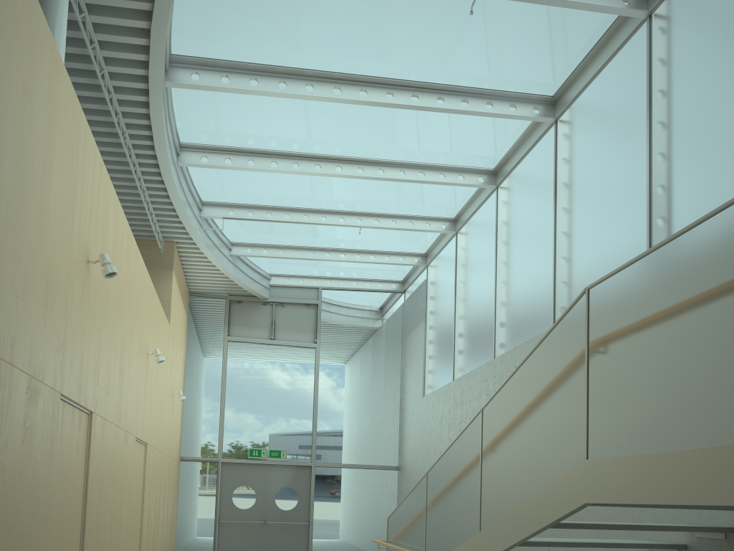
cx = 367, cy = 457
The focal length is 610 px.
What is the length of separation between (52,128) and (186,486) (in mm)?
9508

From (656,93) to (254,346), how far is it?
9240 millimetres

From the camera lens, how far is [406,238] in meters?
11.4

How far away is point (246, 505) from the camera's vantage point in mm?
12992

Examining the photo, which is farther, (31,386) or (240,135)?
(240,135)

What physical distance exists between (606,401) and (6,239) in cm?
326

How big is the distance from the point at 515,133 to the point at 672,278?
6146 millimetres

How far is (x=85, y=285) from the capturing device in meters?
4.68

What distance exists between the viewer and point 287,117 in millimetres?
7439

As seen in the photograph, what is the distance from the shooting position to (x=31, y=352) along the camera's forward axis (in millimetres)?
3570

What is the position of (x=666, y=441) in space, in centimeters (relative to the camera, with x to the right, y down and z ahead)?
(139, -8, 283)

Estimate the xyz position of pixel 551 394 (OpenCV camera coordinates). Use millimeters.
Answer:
(1182, -403, 3899)

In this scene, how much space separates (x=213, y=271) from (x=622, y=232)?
314 inches

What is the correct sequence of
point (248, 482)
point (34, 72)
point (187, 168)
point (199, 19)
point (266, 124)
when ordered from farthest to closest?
point (248, 482) > point (187, 168) > point (266, 124) > point (199, 19) > point (34, 72)

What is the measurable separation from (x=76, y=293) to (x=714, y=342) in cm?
410

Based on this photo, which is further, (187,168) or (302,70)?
(187,168)

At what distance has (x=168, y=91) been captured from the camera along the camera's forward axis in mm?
6699

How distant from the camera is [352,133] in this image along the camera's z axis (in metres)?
7.83

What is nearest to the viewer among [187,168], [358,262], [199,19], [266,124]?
[199,19]

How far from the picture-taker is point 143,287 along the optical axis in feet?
23.7

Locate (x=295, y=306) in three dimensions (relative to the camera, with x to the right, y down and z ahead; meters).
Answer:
(-1.58, -3.34, 13.46)

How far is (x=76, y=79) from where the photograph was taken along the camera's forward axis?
589cm
